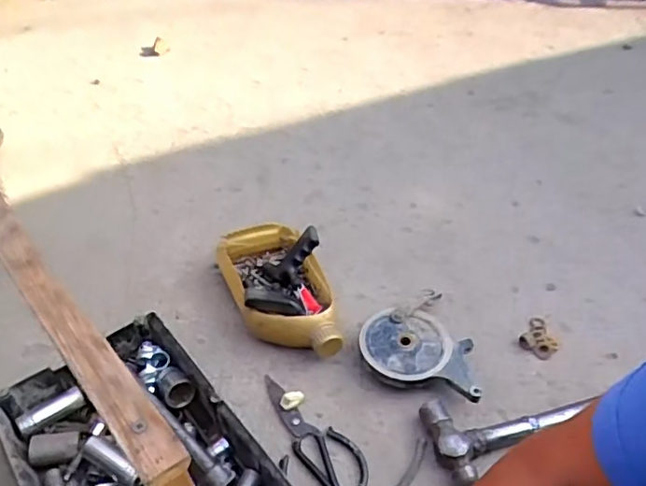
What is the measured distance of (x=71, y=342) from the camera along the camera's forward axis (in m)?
0.37

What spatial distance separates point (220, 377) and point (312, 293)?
179mm

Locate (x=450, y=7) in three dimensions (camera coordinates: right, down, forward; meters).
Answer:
(0.210, -0.388, 0.931)

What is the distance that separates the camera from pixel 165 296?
85.7 cm

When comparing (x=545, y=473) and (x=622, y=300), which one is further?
(x=622, y=300)

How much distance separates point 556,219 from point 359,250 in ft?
1.06

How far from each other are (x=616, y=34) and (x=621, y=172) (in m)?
0.39

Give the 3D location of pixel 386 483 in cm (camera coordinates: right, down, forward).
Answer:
(7.4, 27.8, 65.4)

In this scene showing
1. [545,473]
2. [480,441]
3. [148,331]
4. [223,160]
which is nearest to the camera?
[545,473]

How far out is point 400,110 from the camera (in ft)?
3.31

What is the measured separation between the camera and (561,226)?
902 millimetres

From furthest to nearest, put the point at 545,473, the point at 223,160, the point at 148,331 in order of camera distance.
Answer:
the point at 223,160, the point at 148,331, the point at 545,473

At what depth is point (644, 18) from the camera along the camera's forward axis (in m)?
1.19

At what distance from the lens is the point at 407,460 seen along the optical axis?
674 mm

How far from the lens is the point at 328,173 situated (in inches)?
41.14

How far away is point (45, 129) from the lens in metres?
1.12

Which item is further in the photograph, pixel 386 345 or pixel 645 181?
pixel 645 181

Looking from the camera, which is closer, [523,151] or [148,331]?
[148,331]

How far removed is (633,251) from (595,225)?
2.65 inches

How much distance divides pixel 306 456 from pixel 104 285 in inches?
16.70

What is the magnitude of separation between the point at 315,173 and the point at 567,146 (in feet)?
1.43

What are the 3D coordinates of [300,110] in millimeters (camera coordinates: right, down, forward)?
(-53, -306, 1309)

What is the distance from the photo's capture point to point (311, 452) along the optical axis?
0.68 metres
